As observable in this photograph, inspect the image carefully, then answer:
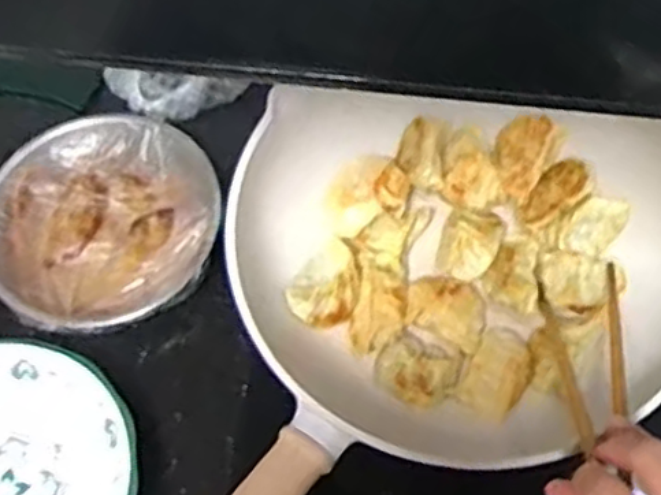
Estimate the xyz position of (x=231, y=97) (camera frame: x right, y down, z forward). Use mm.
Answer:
(-84, -133, 761)

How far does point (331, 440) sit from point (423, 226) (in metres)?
0.200

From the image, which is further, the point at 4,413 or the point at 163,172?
the point at 163,172

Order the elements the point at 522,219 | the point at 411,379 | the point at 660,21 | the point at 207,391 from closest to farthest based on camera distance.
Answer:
the point at 411,379 → the point at 522,219 → the point at 207,391 → the point at 660,21

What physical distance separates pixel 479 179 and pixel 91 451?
1.129 ft

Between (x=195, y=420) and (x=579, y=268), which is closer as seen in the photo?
(x=579, y=268)

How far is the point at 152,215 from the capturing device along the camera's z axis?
2.338 ft

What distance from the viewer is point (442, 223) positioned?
0.616 meters

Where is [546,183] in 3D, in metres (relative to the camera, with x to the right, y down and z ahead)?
(0.161, -0.047, 0.601)

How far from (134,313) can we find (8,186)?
0.159 m

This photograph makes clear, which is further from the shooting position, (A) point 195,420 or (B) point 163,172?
(B) point 163,172

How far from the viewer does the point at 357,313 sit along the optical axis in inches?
22.48

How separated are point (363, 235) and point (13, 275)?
0.285 metres

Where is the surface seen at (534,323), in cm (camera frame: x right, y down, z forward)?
(14.4, 5.3, 56.8)

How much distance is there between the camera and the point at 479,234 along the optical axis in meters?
0.588

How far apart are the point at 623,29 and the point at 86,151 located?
580 mm

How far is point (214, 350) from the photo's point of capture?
676 mm

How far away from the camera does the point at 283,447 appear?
0.467 meters

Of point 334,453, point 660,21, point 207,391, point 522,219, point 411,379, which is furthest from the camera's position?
point 660,21

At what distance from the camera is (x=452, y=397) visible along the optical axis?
55.1 cm

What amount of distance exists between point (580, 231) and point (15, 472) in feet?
1.447

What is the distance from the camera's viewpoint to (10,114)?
31.58 inches

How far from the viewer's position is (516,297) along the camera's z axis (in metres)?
0.560
